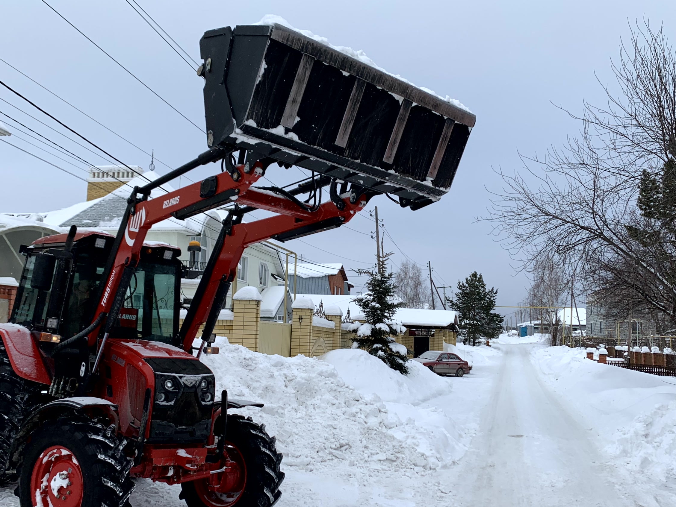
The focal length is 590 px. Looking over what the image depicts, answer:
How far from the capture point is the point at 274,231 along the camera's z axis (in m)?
5.54

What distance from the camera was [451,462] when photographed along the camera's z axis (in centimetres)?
911

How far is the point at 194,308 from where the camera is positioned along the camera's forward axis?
6044mm

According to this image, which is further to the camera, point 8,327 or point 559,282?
point 559,282

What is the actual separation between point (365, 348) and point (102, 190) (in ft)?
46.0

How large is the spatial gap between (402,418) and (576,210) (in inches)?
211

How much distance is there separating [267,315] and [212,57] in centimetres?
2226

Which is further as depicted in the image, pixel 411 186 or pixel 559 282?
pixel 559 282

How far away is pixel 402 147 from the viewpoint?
483cm

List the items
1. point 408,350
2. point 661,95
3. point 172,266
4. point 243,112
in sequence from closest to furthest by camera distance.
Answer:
point 243,112, point 172,266, point 661,95, point 408,350

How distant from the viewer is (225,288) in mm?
5981

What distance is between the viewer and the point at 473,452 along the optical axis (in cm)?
1008

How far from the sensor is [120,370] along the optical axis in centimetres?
509

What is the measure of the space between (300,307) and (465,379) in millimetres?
12037

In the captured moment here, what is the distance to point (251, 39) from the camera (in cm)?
422

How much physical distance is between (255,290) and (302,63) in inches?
515

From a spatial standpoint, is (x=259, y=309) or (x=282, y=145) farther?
(x=259, y=309)

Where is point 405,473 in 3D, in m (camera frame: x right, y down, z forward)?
(0.96, 3.10, 8.23)

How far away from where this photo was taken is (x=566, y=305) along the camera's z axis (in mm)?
52066

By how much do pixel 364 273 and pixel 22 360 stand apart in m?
17.1

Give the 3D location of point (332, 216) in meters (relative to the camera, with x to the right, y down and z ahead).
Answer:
(-0.05, -0.33, 5.25)

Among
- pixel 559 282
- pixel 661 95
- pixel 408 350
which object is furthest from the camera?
pixel 408 350

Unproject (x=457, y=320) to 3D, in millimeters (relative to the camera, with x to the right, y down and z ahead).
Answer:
(10541, 5992, 52277)
